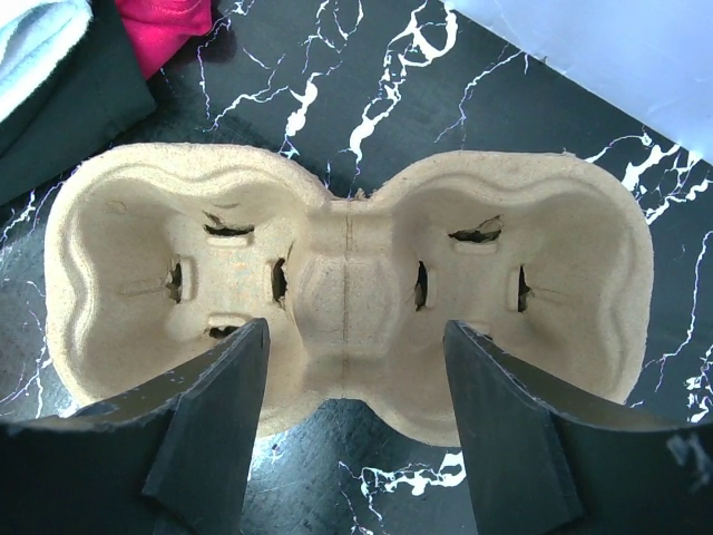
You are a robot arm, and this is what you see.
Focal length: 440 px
**Question:** Hooking the pink cloth at (167, 22) and towing it leftward across the picture would take it which way, away from the centre or toward the centre?
**Answer:** Away from the centre.

**Question:** If I add a logo on one half, which half makes it overlap the part of the pink cloth at (167, 22), left or right?
**Answer:** Left.

